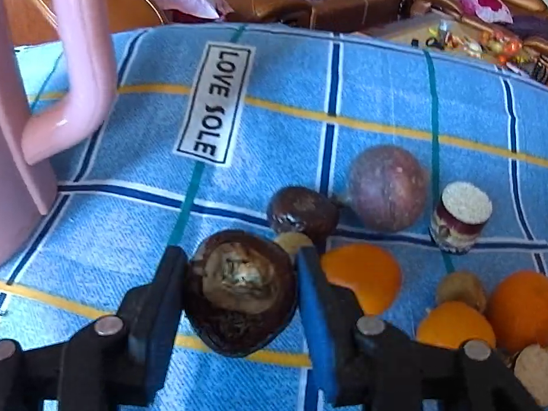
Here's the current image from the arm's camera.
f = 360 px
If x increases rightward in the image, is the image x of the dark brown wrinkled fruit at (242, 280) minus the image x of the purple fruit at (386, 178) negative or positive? Negative.
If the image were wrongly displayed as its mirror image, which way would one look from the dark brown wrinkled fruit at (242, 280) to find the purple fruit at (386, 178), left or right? Left.
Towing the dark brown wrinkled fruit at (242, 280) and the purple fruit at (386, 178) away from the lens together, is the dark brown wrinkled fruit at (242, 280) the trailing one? Yes.
